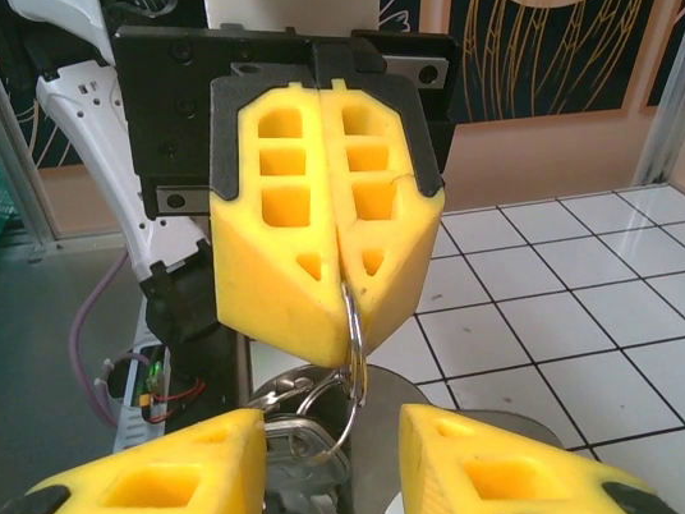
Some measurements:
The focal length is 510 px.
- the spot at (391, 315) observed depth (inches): 4.2
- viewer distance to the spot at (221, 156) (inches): 4.2
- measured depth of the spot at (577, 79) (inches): 30.9
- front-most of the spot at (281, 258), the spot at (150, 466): spot at (150, 466)
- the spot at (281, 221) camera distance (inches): 4.3
